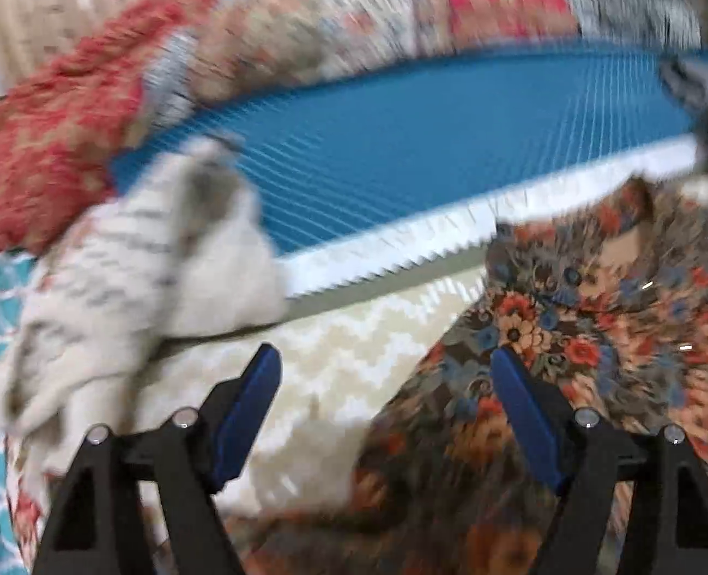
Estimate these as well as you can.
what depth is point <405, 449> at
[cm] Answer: approximately 17 cm
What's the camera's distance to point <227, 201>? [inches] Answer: approximately 10 in
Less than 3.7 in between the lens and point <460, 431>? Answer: no
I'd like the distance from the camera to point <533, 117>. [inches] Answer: approximately 11 in
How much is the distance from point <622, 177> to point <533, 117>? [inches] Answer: approximately 5 in
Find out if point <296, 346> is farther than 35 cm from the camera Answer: no
